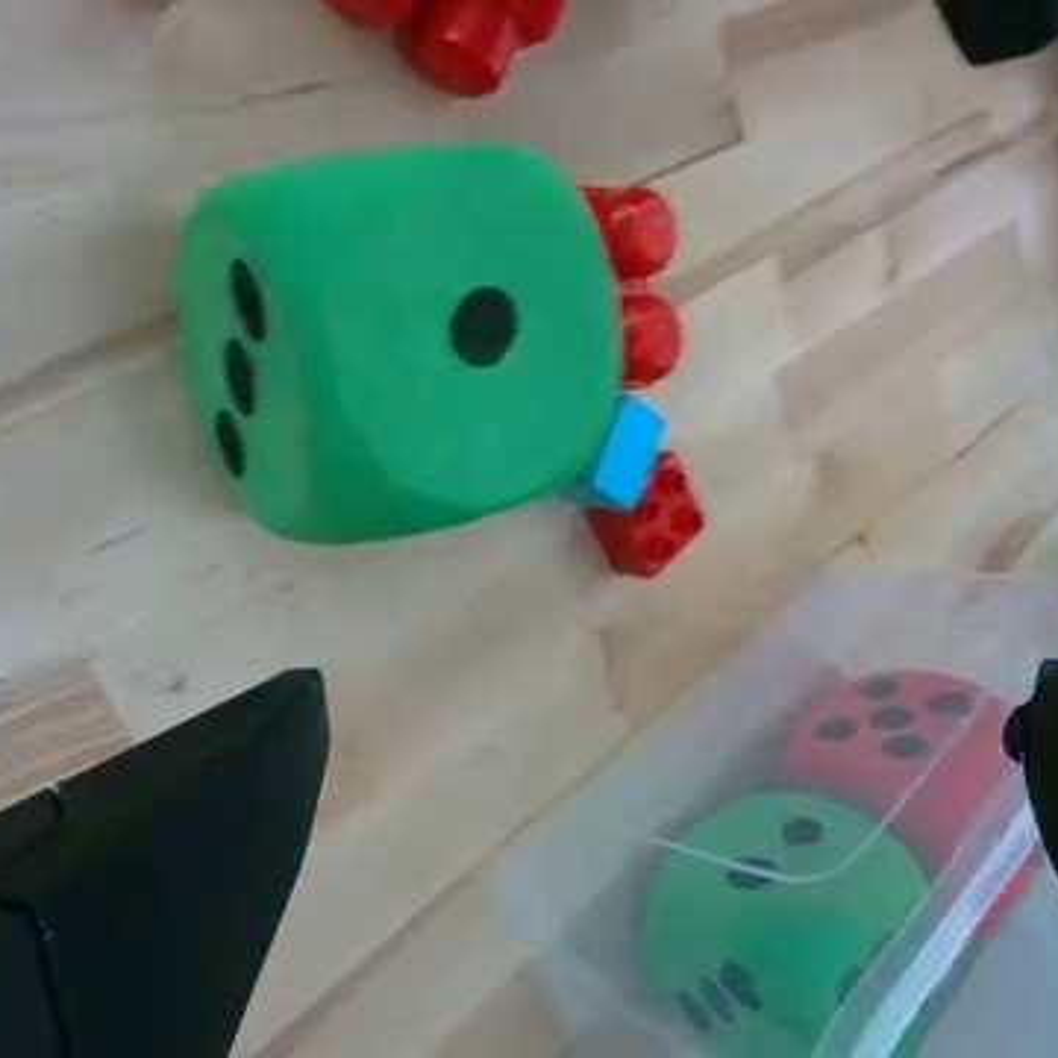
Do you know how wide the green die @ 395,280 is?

103 mm

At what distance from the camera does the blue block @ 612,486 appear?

293 mm

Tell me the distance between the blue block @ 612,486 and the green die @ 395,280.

121 mm

